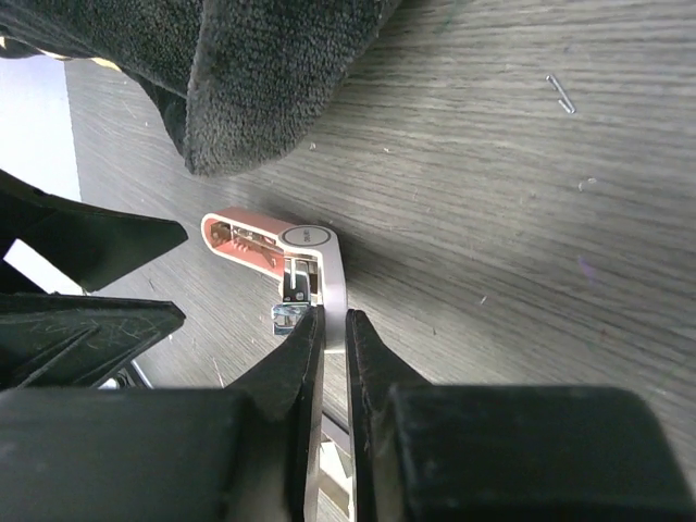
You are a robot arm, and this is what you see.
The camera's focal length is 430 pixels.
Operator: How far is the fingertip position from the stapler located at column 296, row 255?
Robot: 3.8 centimetres
